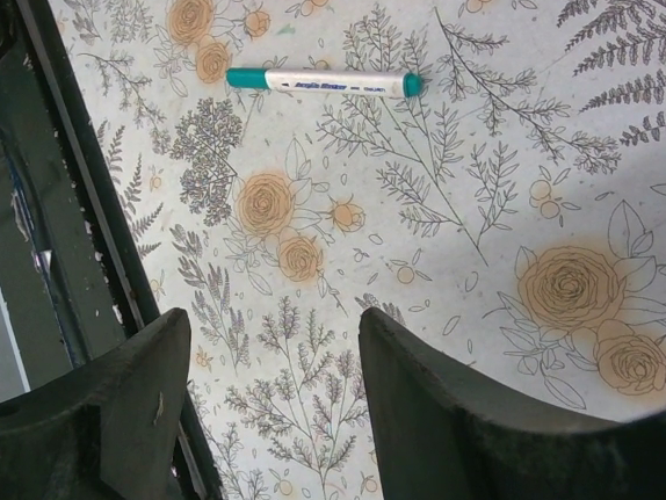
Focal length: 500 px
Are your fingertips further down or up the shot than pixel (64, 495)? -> Up.
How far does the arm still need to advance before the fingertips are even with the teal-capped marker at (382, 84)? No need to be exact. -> Approx. 16cm.
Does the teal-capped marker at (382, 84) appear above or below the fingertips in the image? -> Above.
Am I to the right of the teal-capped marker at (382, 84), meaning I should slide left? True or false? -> False.
